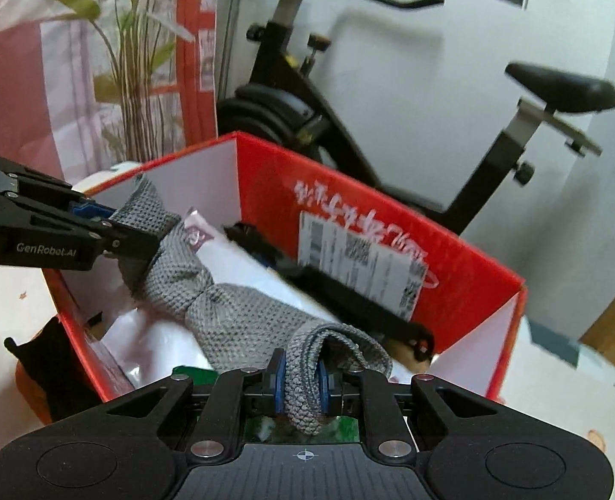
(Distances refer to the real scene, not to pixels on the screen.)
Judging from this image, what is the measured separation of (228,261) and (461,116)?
84.0cm

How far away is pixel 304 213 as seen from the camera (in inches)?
11.93

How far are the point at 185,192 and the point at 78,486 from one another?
29.4cm

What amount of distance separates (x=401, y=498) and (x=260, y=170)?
311mm

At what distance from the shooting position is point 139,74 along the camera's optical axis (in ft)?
1.56

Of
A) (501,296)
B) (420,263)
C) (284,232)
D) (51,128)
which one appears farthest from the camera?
(51,128)

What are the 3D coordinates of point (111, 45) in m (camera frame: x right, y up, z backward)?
(-0.333, 0.368, -0.390)

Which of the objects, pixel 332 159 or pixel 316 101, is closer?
pixel 316 101

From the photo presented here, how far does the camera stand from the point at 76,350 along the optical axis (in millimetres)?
112

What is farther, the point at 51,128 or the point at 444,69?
the point at 444,69

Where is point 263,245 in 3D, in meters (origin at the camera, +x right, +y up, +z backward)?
(-0.037, 0.004, -0.270)

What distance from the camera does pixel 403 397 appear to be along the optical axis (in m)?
0.08

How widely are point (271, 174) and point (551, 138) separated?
0.86 meters

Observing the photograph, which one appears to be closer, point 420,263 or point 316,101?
point 420,263

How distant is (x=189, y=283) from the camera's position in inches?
7.86

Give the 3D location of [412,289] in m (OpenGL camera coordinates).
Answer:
(0.088, -0.032, -0.255)

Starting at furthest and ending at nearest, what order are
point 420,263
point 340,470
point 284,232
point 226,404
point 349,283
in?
point 284,232
point 349,283
point 420,263
point 226,404
point 340,470

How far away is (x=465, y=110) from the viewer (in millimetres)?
773

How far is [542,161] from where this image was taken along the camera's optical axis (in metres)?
0.72

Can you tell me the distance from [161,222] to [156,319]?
2.81 inches

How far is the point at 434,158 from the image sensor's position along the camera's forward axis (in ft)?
2.95

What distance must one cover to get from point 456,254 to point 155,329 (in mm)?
227

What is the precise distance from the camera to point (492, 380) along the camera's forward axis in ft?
0.44
